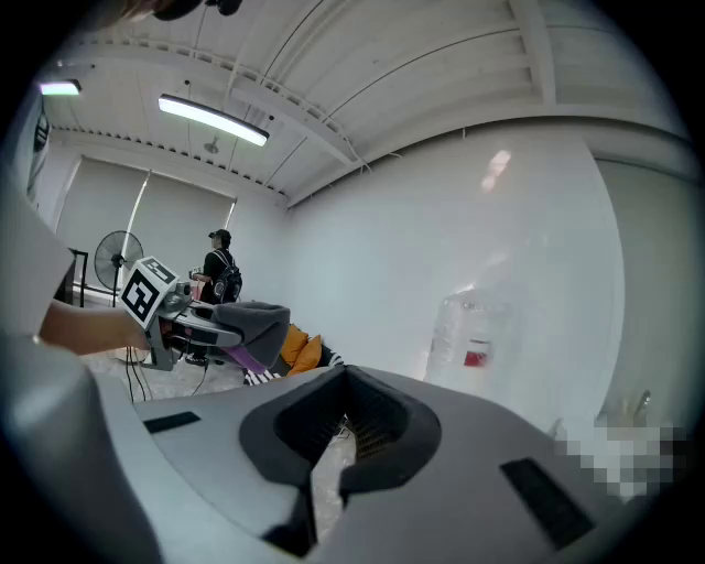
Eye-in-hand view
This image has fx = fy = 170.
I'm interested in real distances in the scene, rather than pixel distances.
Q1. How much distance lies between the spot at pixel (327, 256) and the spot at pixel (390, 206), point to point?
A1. 0.91 m

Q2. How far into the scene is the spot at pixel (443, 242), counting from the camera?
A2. 1.03 m

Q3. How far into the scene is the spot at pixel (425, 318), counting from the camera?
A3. 1.03 m

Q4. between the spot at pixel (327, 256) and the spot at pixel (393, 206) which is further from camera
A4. the spot at pixel (327, 256)

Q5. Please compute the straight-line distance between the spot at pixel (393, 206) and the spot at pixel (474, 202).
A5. 0.67 m

